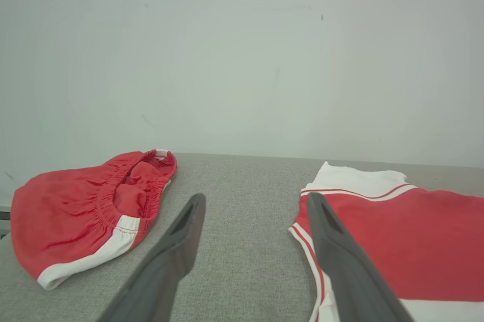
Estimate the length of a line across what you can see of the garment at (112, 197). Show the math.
Real size ≈ 21.5 cm
Endpoints: (13, 248), (176, 166)
Apparent size = sqrt((176 - 13)^2 + (248 - 166)^2) = 182 px
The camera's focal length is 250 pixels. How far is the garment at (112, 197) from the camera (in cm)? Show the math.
Depth = focal length * real size / apparent size = 250 * 21.5 / 182 = 29.5 cm
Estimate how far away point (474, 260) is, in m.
0.236
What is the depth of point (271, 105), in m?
0.590
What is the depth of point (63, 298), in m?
0.206
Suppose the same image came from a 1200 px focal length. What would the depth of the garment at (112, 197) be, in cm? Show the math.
Depth = focal length * real size / apparent size = 1200 * 21.5 / 182 = 141.8 cm
